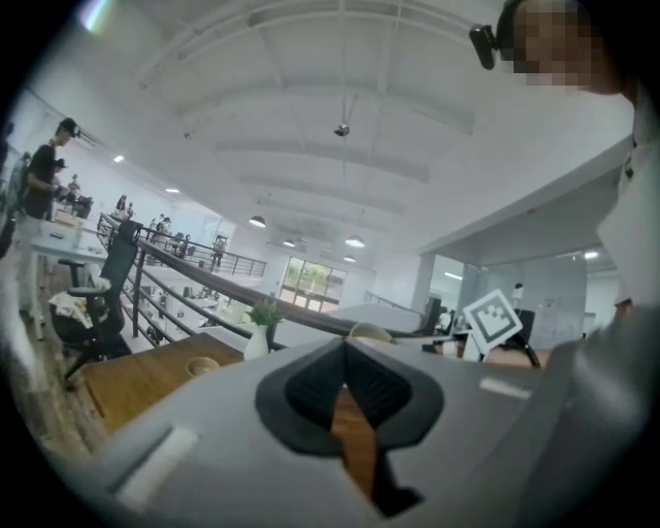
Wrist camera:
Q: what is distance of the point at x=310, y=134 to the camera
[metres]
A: 2.61 m.
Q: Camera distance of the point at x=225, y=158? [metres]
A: 3.45 m.
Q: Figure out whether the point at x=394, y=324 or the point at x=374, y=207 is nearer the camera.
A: The point at x=394, y=324.
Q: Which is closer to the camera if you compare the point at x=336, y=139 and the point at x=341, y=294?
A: The point at x=336, y=139.
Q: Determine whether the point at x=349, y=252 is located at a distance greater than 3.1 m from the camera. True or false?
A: True.
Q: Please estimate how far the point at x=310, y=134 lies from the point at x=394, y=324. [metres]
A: 3.81 m.
